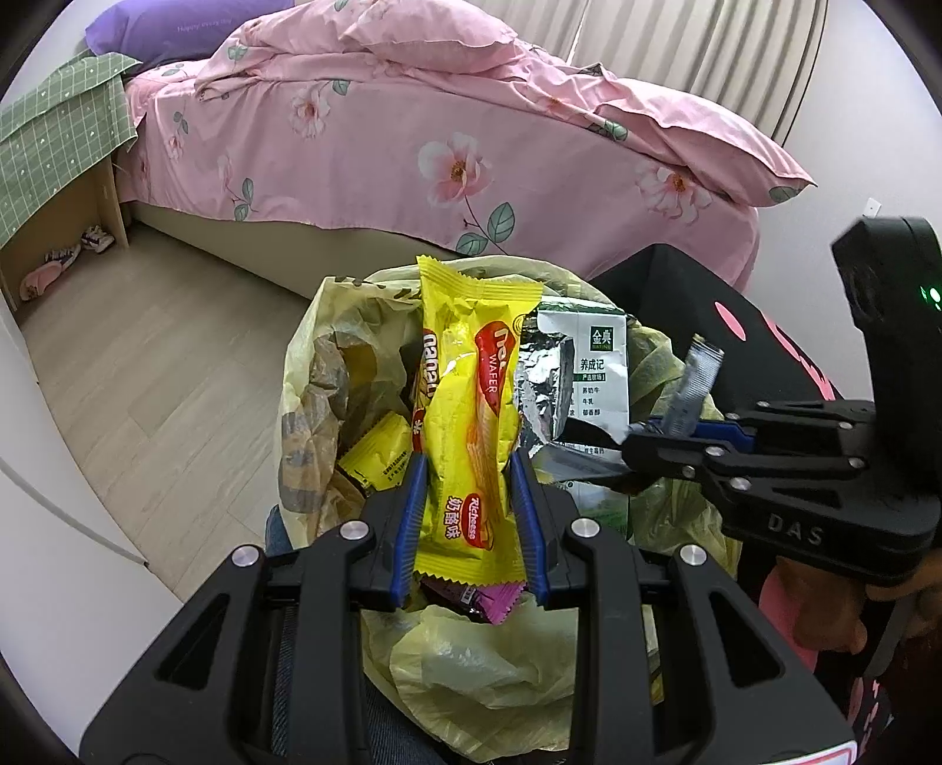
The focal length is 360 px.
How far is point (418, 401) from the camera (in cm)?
13.1
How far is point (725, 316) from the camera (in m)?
0.25
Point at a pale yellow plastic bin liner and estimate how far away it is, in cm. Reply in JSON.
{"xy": [423, 654], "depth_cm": 7.8}
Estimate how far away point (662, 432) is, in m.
0.15
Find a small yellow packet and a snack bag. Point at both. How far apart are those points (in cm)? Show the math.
Small yellow packet: at (361, 466), depth ≈ 12.8 cm
Snack bag: at (465, 421), depth ≈ 12.4 cm
Gap across the image ≈ 4.3 cm
Depth gap = 12.8 − 12.4 = 0.4 cm
Total distance = √(gap across the image² + depth gap²) = √(4.3² + 0.4²) = 4.3 cm
